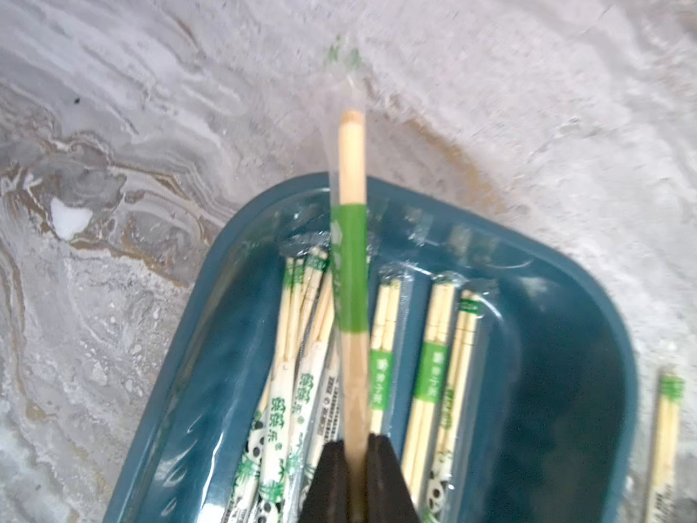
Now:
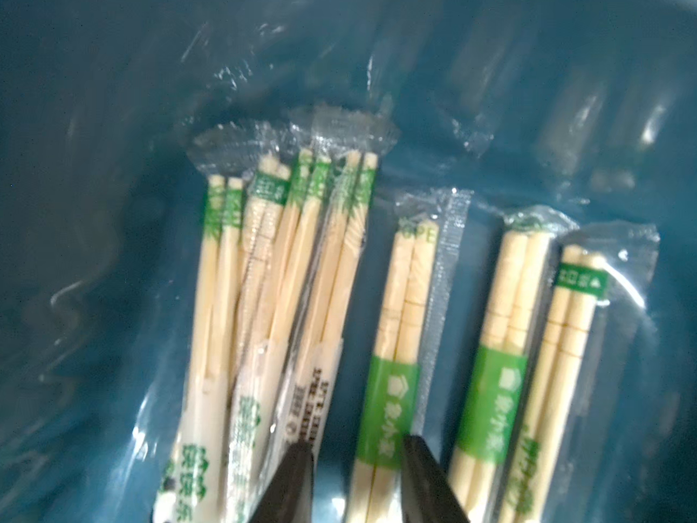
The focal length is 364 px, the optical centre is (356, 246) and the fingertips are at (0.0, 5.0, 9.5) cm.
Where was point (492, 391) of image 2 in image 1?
[430, 364]
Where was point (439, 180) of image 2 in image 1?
[400, 258]
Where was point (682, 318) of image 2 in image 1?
[514, 322]
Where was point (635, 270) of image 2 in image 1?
[493, 300]
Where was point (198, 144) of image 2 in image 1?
[282, 244]
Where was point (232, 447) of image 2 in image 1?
[296, 401]
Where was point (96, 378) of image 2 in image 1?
[224, 363]
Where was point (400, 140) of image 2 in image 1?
[381, 239]
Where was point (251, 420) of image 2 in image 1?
[307, 386]
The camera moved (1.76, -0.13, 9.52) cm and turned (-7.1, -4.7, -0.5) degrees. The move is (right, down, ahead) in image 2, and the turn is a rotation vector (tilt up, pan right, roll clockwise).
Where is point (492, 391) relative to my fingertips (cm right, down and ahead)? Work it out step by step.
Same point in image 1: (430, 364)
Lens distortion: small
Without the rotation = (430, 364) rotated by (7.1, 4.7, 0.5) degrees = (458, 318)
Shift in y = 318 - 391 = -73 px
Pixels from centre = 318 - 246 = 72 px
Depth = (focal length * move down - pixels from centre * move ahead) / shift = (364 * (-0.13) - 72 * 9.52) / (-73) = (-47.32 - 685.44) / (-73) = -732.76 / (-73) = 10.0 cm
Right of the camera: about 3.7 cm
Down from the camera: about 3.7 cm
From the fingertips = (right, down, depth) - fingertips = (3.7, 3.7, 10.0) - (0.0, 5.0, 9.5) = (3.7, -1.3, 0.5) cm
Would the fingertips close on that exact spot? maybe
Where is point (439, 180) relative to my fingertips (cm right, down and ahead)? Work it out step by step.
Same point in image 1: (400, 258)
Lens distortion: small, but non-square pixels can throw off triangulation
Depth: about 9.5 cm
Right of the camera = (x - centre x) * depth / focal length = (439 - 356) * 9.5 / 364 = 2.2 cm
Down from the camera = (y - centre y) * depth / focal length = (180 - 246) * 9.5 / 364 = -1.7 cm
From the fingertips = (right, down, depth) - fingertips = (2.2, -1.7, 9.5) - (0.0, 5.0, 9.5) = (2.2, -6.7, 0.0) cm
Would the fingertips close on that exact spot? no
